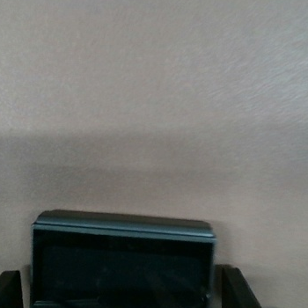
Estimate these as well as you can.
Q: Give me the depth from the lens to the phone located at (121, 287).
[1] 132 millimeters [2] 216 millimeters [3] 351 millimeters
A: 1
